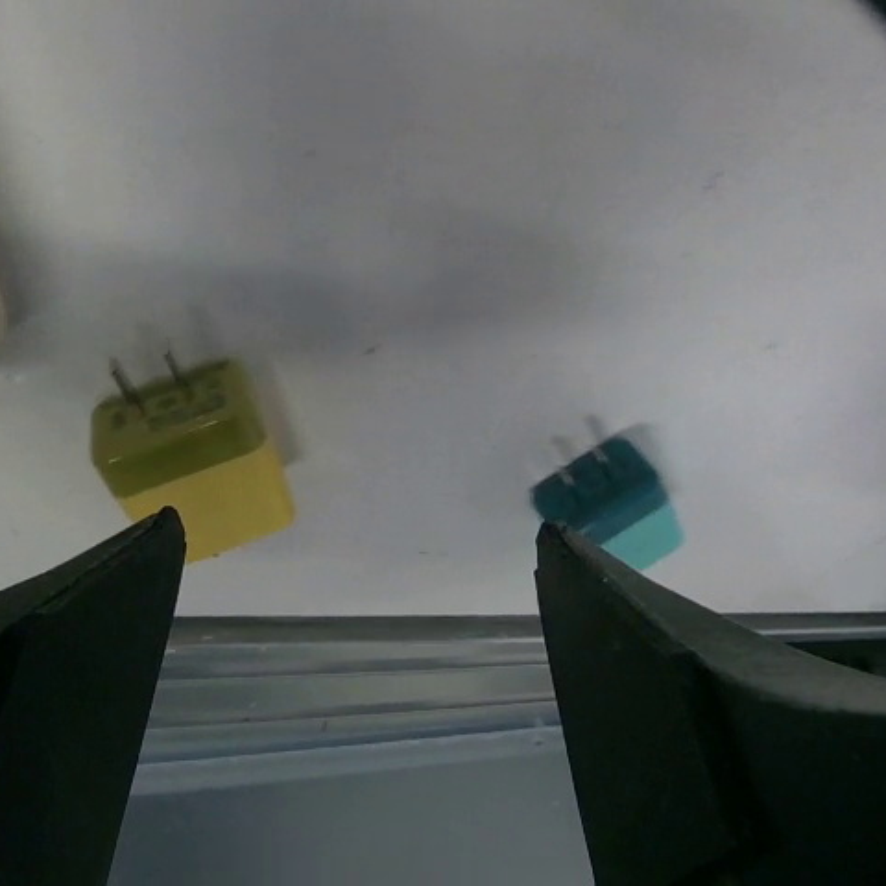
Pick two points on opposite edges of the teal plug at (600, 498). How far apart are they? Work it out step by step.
Physical size ≈ 4.8 cm
Opposite edges: (575, 458), (645, 567)
Size in pixels = √((645 - 575)² + (567 - 458)²) = 130 px
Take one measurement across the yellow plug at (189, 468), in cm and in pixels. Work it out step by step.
Physical size ≈ 4.9 cm
Opposite edges: (155, 381), (222, 551)
Size in pixels = √((222 - 155)² + (551 - 381)²) = 183 px
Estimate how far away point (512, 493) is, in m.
0.258
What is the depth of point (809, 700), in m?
0.062
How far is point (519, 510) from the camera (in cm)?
26.4
